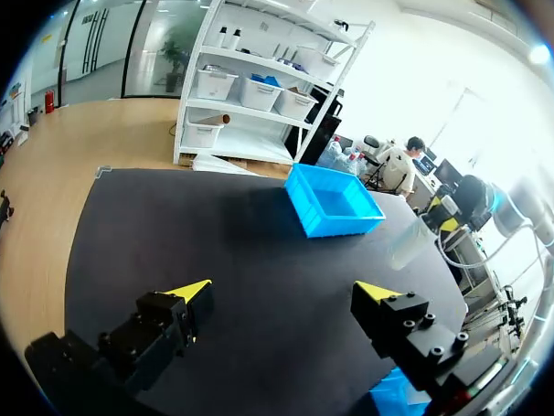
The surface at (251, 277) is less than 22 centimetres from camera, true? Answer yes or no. No.
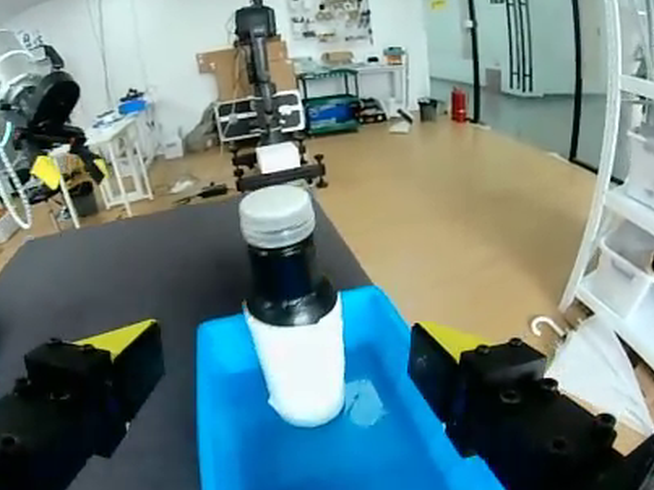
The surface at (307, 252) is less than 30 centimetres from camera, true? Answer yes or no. Yes.
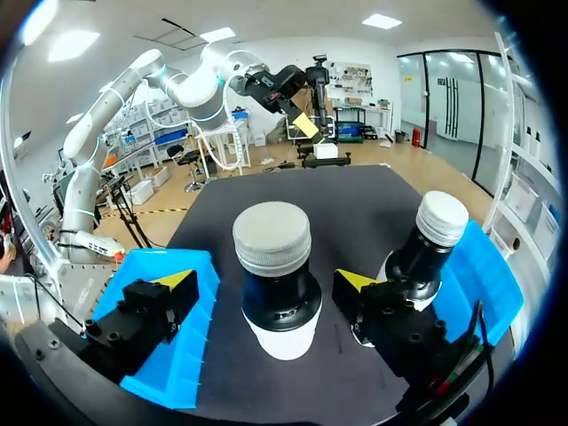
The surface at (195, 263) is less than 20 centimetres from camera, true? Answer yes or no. No.
